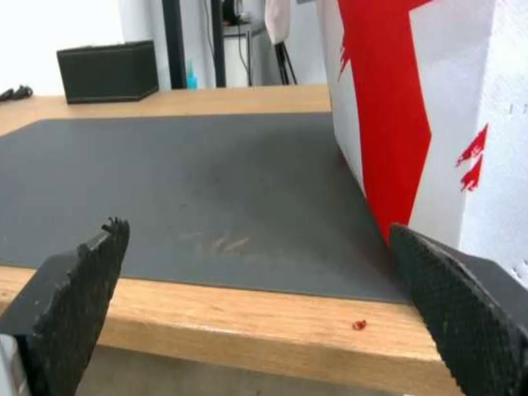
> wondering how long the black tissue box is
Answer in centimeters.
23 cm.
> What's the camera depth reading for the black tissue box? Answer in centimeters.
74 cm.
